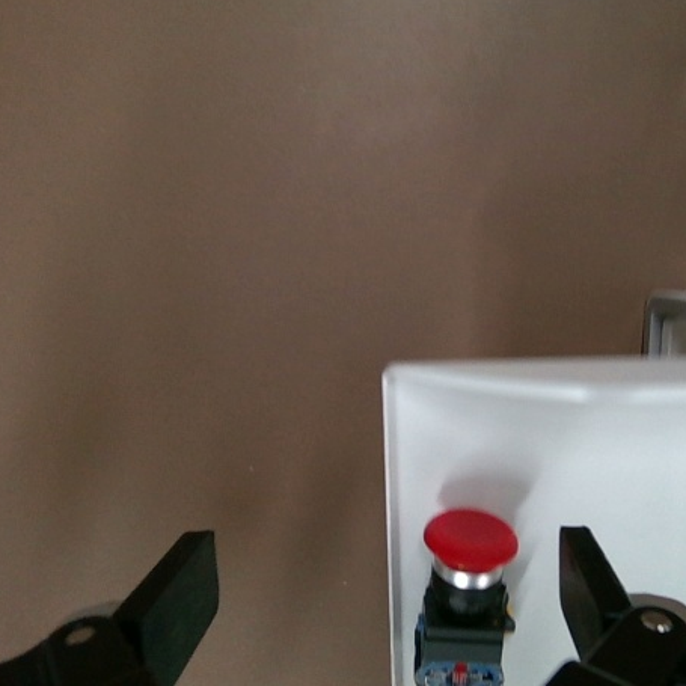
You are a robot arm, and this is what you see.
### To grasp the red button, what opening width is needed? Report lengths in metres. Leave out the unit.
0.04

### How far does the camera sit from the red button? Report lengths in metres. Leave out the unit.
0.23

